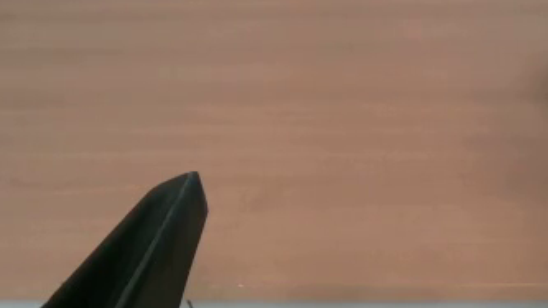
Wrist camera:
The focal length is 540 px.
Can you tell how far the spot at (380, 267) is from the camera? 35.8 cm
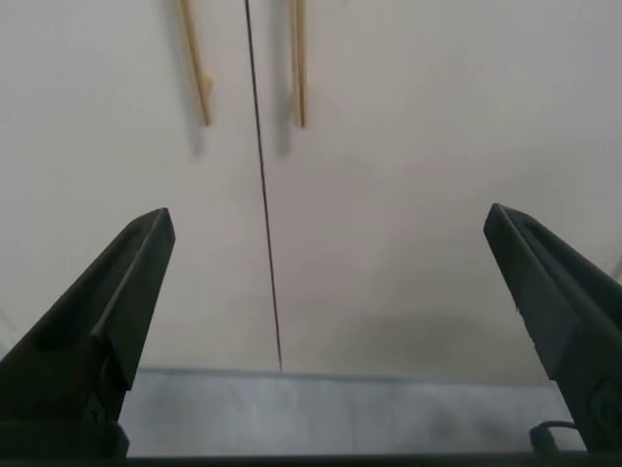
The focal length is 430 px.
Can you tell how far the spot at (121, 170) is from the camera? 37.2 cm
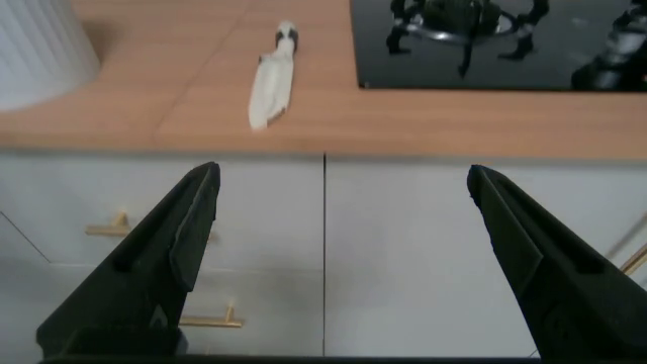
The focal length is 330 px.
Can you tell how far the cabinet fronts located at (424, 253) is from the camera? 45.5 cm
